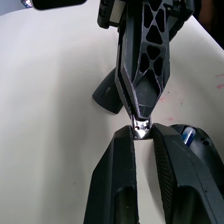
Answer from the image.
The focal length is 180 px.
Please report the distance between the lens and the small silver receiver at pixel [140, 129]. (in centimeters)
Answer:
Depth: 9.5 centimeters.
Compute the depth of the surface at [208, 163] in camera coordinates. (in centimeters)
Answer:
16.3 centimeters from the camera.
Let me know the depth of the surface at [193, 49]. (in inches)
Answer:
Around 11.4 inches.
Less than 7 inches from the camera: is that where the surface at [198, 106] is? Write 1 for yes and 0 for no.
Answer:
0
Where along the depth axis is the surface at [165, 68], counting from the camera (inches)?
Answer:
4.0 inches or so.
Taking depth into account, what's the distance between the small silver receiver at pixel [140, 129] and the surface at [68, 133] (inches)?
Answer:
It's about 6.8 inches.
